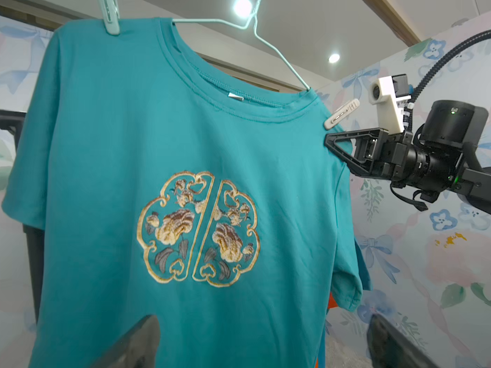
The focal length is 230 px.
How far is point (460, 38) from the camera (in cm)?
59.8
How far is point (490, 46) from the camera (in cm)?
57.1
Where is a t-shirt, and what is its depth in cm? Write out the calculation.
Pixel: (183, 190)
Endpoints: (3, 207), (350, 207)
Apparent span = 350 - 3 = 347 px
Physical span ≈ 41.2 cm
Distance from the camera = focal length * physical span / apparent span = 230 * 41.2 / 347 = 27.3 cm
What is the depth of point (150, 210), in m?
0.267
